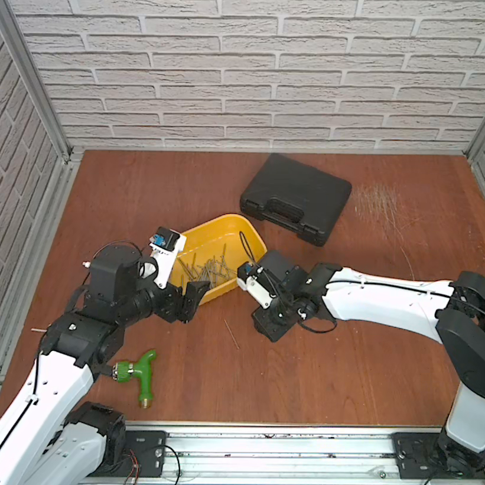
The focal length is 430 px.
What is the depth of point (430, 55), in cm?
103.1
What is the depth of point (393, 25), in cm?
97.5
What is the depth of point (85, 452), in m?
0.604
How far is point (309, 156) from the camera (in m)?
1.232
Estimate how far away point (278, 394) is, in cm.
82.6
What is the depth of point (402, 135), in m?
1.233
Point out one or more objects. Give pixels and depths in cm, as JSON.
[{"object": "black plastic tool case", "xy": [309, 201], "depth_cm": 104.3}]
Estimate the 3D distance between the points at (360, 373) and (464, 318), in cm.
43.6
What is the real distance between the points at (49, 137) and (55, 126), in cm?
4.0
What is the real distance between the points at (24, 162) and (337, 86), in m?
0.812
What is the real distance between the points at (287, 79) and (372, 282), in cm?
64.7
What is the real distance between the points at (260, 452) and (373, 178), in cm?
72.4
